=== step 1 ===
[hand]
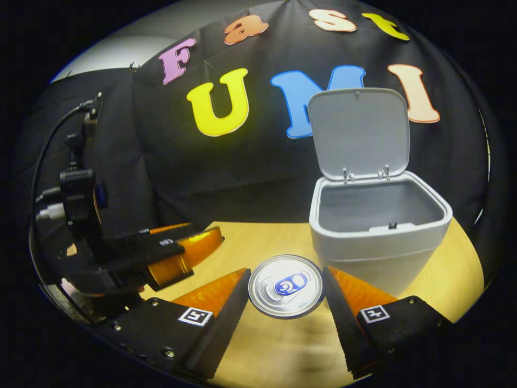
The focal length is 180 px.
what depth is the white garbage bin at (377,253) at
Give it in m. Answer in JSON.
{"value_m": 0.155}

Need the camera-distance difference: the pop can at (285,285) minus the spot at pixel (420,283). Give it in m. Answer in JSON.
{"value_m": -0.114}

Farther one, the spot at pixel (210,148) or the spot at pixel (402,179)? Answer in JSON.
{"value": "spot at pixel (210,148)"}

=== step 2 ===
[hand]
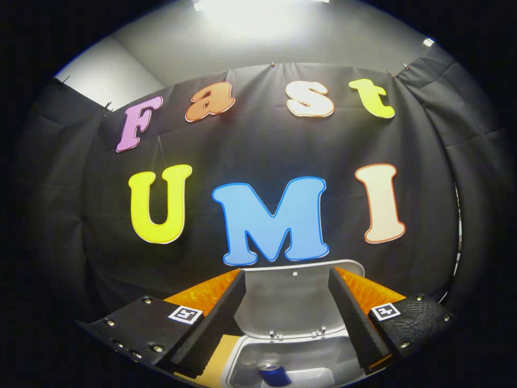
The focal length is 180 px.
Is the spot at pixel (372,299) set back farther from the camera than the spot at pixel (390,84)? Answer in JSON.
{"value": false}

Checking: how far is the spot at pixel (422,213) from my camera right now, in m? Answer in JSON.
{"value_m": 0.406}

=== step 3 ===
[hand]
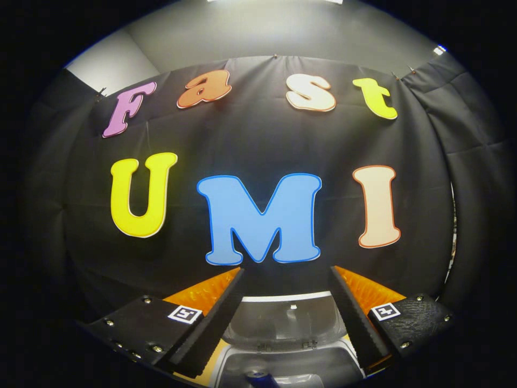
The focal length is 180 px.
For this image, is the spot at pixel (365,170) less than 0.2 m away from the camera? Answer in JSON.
{"value": false}

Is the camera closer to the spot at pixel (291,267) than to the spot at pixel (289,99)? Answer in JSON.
{"value": true}

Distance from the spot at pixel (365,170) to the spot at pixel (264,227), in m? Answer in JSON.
{"value_m": 0.358}

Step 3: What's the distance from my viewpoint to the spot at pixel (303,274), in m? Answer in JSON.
{"value_m": 0.426}

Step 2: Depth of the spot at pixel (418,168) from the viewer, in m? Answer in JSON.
{"value_m": 0.429}

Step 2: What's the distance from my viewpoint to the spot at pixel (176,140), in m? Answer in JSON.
{"value_m": 0.571}

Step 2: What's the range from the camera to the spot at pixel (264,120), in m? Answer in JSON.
{"value_m": 0.551}

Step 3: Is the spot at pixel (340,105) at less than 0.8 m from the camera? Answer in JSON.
{"value": true}

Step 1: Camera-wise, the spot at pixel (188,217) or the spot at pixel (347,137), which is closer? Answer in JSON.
{"value": "spot at pixel (347,137)"}

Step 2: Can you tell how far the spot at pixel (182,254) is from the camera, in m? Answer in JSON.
{"value_m": 0.506}

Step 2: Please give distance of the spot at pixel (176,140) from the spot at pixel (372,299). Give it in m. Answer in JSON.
{"value_m": 0.697}

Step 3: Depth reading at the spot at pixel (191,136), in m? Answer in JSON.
{"value_m": 0.492}

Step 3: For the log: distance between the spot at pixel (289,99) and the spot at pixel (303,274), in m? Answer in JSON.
{"value_m": 0.624}

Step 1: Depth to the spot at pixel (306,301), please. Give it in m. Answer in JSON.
{"value_m": 0.102}

